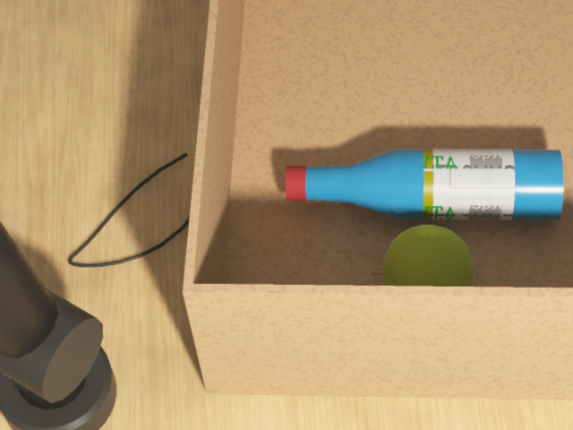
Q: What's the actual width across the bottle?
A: Roughly 5.9 cm.
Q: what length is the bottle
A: Roughly 23.1 cm.
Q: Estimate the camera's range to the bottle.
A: Roughly 113.3 cm.
